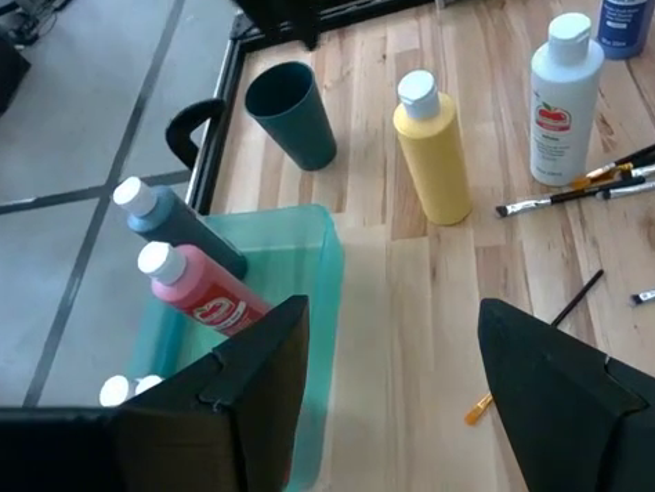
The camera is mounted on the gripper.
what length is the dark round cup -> 11.7 cm
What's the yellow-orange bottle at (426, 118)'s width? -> 4.6 cm
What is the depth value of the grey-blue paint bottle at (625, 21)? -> 43.7 cm
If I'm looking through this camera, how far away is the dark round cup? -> 46.5 cm
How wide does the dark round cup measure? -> 7.0 cm
